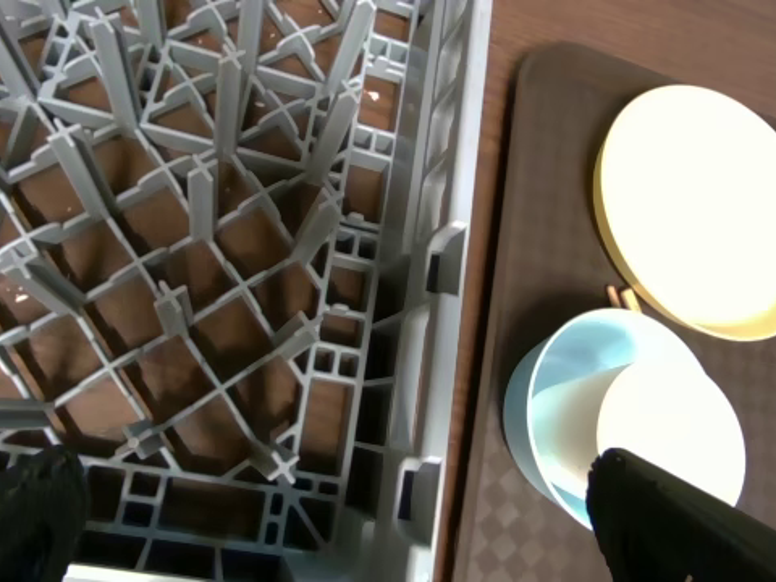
<question>Which is more near to the fingers, the yellow plate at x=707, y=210 or the light blue bowl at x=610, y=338? Reply in plain English.</question>
<answer>Measured against the yellow plate and the light blue bowl, the gripper tips sit closer to the light blue bowl.</answer>
